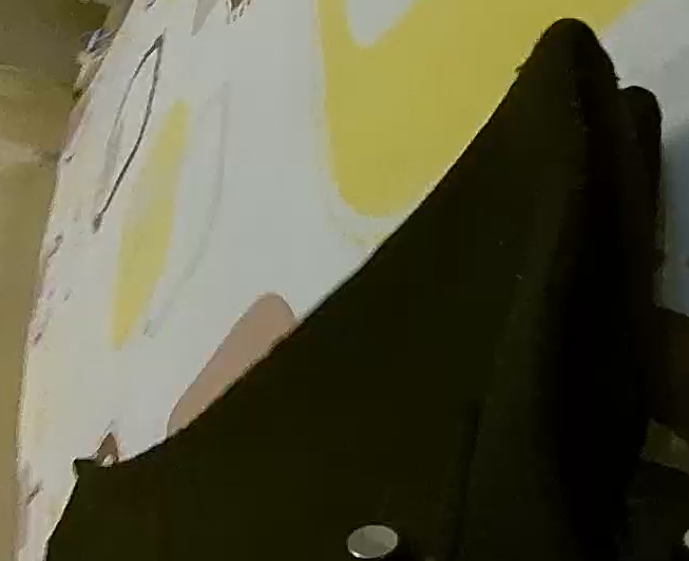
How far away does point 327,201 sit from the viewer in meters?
0.269

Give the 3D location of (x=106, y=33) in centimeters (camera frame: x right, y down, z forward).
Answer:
(-94.5, -87.3, 221.2)

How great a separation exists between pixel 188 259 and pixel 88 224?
2.071 ft

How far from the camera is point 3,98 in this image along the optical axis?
1996 millimetres

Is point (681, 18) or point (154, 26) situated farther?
point (154, 26)

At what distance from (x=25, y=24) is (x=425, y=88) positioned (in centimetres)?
289.1

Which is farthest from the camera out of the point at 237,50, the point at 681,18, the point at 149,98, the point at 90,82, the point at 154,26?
the point at 90,82

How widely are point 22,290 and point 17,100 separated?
0.753 m

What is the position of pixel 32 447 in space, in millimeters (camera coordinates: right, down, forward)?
(-638, 319, 1158)

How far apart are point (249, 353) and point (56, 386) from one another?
0.761 metres

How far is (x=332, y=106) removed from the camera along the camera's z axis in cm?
29.0

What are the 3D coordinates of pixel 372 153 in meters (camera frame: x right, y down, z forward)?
(0.010, -0.048, 0.247)

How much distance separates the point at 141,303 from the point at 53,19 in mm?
2626

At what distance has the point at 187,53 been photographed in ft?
2.136

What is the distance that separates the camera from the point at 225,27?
527mm

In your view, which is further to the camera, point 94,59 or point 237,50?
point 94,59

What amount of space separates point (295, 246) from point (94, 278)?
58.6 centimetres

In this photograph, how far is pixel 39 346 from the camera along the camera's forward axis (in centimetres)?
128.1

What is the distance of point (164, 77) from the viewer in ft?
2.411

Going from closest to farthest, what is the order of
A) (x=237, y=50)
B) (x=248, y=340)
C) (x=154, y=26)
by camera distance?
(x=248, y=340) < (x=237, y=50) < (x=154, y=26)

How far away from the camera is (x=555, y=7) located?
179 mm

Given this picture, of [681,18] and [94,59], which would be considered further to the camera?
[94,59]

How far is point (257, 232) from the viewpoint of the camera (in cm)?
32.6
